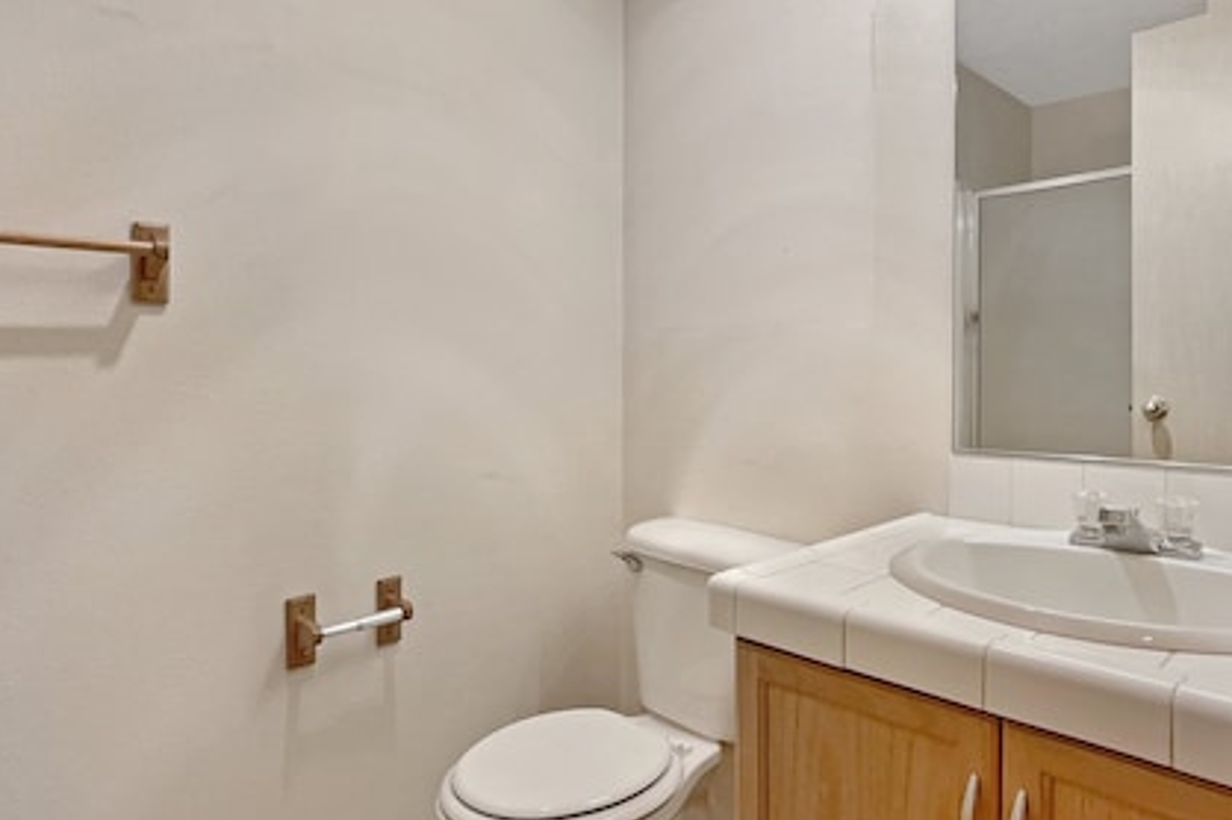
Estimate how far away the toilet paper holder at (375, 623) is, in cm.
150.1
